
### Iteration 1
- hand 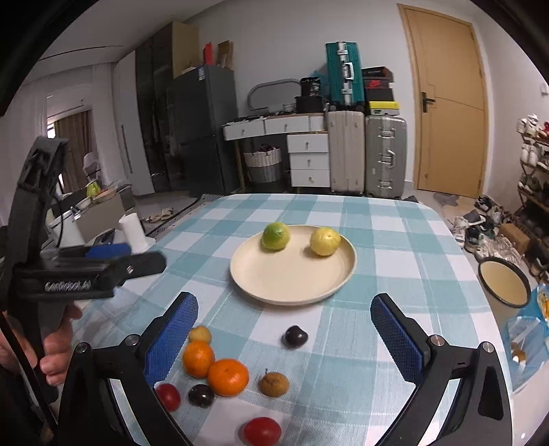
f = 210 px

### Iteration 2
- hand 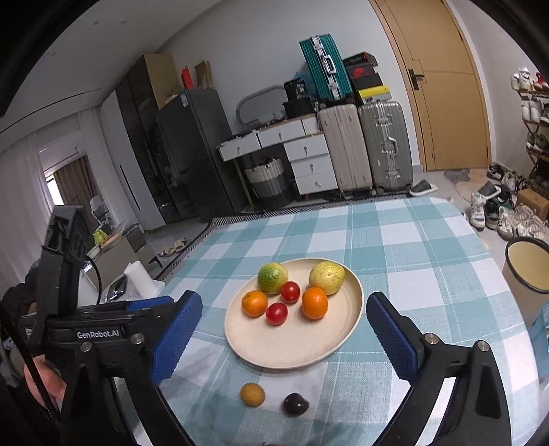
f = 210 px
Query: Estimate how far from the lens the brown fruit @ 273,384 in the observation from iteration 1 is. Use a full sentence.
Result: Relative to the camera, the brown fruit @ 273,384 in the observation from iteration 1 sits at a depth of 0.168 m.
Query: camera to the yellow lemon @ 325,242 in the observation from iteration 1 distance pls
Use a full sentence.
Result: The yellow lemon @ 325,242 in the observation from iteration 1 lies at roughly 0.349 m from the camera.
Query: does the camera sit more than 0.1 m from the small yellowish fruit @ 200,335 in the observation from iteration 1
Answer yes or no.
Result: yes
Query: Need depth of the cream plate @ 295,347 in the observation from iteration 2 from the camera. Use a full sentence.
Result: Judging by eye, the cream plate @ 295,347 in the observation from iteration 2 is 0.251 m from the camera.
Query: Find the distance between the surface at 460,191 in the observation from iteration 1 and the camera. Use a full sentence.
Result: Measured from the camera, the surface at 460,191 in the observation from iteration 1 is 1.743 m away.
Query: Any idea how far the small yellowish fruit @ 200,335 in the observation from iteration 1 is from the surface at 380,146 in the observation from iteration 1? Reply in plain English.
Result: Straight-line distance, the small yellowish fruit @ 200,335 in the observation from iteration 1 to the surface at 380,146 in the observation from iteration 1: 1.886 m.
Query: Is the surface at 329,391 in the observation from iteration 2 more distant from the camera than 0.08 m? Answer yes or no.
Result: yes
